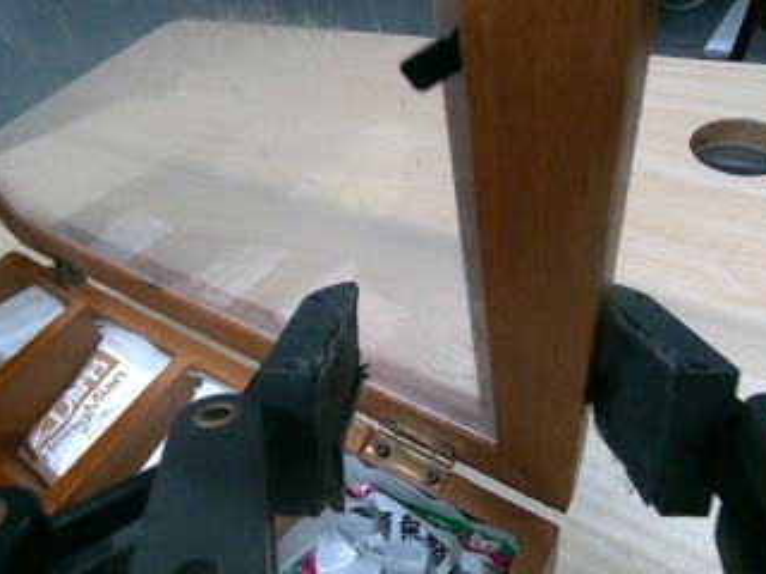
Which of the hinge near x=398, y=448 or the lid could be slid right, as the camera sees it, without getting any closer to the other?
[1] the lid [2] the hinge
2
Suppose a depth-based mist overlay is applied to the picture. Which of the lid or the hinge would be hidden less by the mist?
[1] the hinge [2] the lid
2
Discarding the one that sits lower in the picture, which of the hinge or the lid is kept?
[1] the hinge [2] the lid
2
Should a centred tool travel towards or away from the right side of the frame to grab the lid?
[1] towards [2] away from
2
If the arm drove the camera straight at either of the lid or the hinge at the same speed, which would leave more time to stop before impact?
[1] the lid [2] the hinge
2
